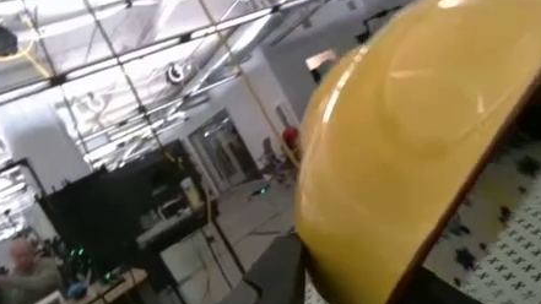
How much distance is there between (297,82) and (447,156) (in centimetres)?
444.3

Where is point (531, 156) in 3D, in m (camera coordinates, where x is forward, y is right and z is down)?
(0.138, 0.094, 0.001)

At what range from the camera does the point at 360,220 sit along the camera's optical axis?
76 mm

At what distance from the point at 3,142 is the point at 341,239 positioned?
12.760 feet

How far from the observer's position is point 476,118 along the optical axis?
6.5 centimetres

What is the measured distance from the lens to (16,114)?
3360 millimetres

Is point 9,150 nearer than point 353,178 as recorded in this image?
No

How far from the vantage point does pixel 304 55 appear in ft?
14.694

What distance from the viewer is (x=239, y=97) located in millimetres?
4405

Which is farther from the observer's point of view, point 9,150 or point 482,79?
point 9,150

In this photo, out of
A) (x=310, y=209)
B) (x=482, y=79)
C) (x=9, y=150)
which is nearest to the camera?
(x=482, y=79)

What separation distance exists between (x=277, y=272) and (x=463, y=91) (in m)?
0.047

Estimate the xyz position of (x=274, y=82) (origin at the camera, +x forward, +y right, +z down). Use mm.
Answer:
(4388, 46, -753)

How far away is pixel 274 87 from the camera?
4385mm

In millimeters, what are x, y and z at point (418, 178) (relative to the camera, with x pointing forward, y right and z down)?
(69, 26, 5)

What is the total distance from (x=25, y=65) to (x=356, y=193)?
12.816 ft

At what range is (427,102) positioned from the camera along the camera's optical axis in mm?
72

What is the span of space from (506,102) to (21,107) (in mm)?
3953

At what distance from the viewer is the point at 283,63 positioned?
4.430 meters

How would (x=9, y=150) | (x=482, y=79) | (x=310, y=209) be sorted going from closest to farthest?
(x=482, y=79)
(x=310, y=209)
(x=9, y=150)

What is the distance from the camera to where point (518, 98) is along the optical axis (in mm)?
61
